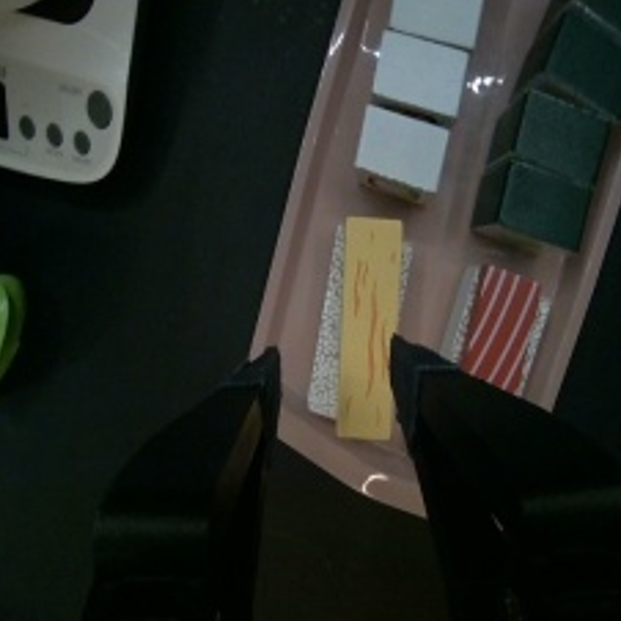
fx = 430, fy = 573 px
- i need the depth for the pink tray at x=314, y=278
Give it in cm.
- Depth: 22.9 cm.
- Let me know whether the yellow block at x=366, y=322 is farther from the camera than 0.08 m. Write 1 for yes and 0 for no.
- 1
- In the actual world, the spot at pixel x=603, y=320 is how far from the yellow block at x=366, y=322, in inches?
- It's about 4.9 in.
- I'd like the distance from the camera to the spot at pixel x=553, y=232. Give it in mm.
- I'd estimate 179 mm.
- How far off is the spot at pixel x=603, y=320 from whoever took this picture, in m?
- Approximately 0.216 m.
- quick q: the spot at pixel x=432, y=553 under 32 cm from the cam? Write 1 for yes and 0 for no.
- 1
